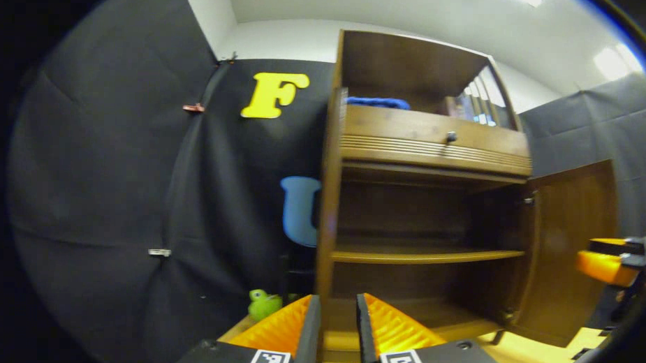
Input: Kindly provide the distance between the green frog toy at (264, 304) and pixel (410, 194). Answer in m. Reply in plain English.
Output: Looks like 0.646 m.
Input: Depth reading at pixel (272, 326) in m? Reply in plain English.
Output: Roughly 0.086 m.
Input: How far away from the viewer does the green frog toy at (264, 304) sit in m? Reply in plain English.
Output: About 0.486 m from the camera.
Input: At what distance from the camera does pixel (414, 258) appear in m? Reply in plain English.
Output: Roughly 0.425 m from the viewpoint.
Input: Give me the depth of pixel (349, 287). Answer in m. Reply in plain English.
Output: Its depth is about 0.776 m.
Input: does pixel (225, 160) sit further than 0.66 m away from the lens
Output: yes
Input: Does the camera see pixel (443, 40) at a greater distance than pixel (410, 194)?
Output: yes
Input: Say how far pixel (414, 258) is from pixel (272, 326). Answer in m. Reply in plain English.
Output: It comes to 0.419 m.
